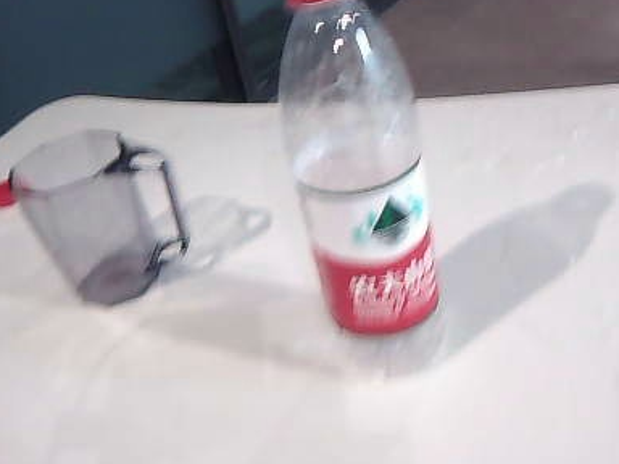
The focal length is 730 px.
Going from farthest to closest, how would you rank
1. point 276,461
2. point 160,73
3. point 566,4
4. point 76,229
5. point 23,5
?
point 566,4 > point 160,73 > point 23,5 > point 76,229 > point 276,461

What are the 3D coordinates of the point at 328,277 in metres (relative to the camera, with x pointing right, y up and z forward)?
(0.010, -0.024, 0.377)

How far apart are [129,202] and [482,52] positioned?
1946 millimetres

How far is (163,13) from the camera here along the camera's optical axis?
1910 millimetres

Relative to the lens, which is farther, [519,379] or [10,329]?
[10,329]

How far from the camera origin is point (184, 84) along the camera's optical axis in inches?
79.92

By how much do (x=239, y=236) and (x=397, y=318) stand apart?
0.208 meters

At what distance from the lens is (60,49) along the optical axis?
169.9 centimetres

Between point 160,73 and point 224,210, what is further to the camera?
point 160,73

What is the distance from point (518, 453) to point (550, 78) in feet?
6.051

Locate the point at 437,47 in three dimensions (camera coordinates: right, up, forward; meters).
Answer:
(0.397, 0.573, 2.330)

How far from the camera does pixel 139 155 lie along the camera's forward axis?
48.3cm

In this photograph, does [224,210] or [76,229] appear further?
[224,210]

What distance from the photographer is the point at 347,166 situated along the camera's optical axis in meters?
0.331

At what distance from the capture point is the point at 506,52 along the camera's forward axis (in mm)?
2212

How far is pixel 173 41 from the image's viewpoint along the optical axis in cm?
195.8

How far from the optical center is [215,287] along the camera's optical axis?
0.510 metres

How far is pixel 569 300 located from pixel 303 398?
16.4 cm

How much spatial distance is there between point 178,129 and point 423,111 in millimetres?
243

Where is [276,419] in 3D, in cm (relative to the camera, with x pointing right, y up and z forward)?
(-1.8, -10.4, 40.2)

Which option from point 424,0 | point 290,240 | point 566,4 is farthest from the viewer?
point 424,0

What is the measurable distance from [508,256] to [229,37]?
1.757 metres

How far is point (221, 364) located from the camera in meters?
0.445
